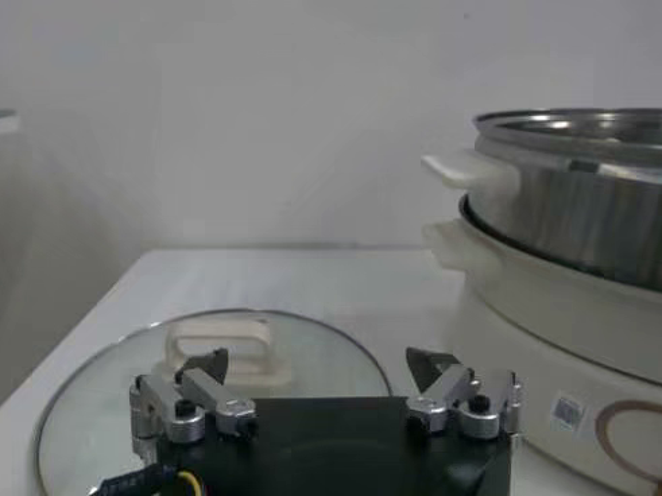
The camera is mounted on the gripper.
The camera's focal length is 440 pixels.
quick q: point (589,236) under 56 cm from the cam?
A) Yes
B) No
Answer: A
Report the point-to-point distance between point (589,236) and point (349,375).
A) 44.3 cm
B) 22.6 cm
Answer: B
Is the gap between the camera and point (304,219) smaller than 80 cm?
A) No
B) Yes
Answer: B
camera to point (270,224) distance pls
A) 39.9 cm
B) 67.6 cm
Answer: B
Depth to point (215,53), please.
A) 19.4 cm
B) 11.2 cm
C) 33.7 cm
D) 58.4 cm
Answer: D
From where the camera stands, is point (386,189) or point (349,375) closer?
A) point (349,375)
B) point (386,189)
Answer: A
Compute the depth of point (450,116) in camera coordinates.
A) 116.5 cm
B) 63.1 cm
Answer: B
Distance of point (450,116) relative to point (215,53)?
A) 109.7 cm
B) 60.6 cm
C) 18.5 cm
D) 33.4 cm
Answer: D
